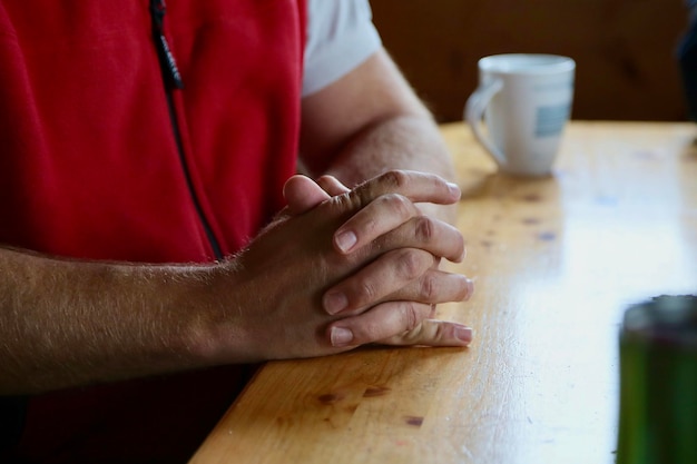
1. What's the actual width across the white ceramic mug? Measure in meters. Just the number.
0.09
2. what length is the mug handle
Measure in meters. Just the number.
0.07
